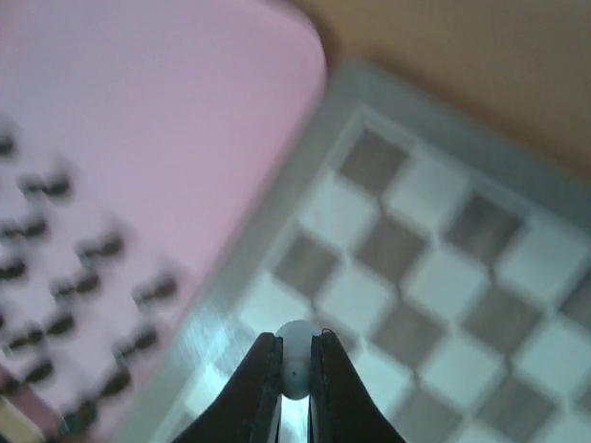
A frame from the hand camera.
camera range to the chessboard located at (448, 279): 176 millimeters
distance from the chessboard located at (448, 279) to pixel (405, 340): 35 millimeters
range the tray located at (161, 78) to pixel (94, 119): 53 millimeters
the tray located at (161, 78) depth: 229 millimeters
pixel (405, 340)-to-pixel (132, 405) depth gap: 37 millimeters
sensor-to-pixel (113, 155) distance: 238 millimeters
point-to-point distance pixel (113, 155)–pixel (439, 295): 209 millimeters
